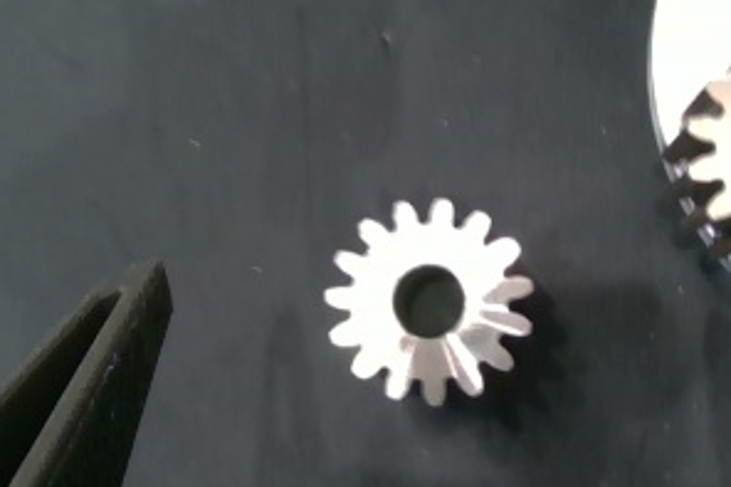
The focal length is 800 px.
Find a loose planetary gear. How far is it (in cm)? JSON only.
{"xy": [426, 305], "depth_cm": 17.1}
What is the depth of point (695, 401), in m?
0.184
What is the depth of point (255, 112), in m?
0.196
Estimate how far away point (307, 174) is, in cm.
19.4
